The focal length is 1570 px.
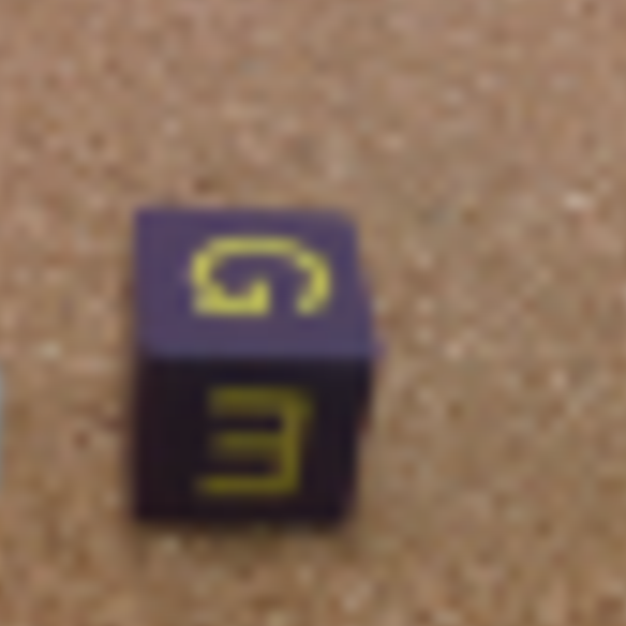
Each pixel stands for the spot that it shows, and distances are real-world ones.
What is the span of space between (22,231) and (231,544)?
0.079 meters

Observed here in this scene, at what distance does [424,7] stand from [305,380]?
0.172 metres

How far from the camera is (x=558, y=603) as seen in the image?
23.1 cm

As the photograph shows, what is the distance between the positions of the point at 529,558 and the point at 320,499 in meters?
0.034

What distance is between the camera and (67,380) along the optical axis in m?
0.253

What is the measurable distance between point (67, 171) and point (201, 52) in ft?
0.175

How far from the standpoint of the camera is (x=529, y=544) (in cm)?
23.9

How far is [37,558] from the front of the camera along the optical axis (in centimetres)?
22.5

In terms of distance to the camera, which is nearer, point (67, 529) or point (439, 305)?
point (67, 529)

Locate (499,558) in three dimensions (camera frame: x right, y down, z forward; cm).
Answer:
(2.8, 3.8, 23.6)

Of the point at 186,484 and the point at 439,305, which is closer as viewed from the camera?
the point at 186,484

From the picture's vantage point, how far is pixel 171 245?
0.758 feet

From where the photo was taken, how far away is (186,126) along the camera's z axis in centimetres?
31.4

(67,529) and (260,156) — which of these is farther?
(260,156)

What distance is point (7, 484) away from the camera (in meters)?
0.235

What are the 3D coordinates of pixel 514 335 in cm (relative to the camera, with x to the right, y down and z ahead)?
(3.6, 0.4, 27.8)

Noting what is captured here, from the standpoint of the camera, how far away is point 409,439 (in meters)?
0.253

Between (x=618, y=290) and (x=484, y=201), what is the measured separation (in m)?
0.034

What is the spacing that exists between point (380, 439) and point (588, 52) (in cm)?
14.6

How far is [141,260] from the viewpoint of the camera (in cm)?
22.8

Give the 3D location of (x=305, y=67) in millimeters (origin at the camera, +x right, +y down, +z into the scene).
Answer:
(-1, -52, 337)
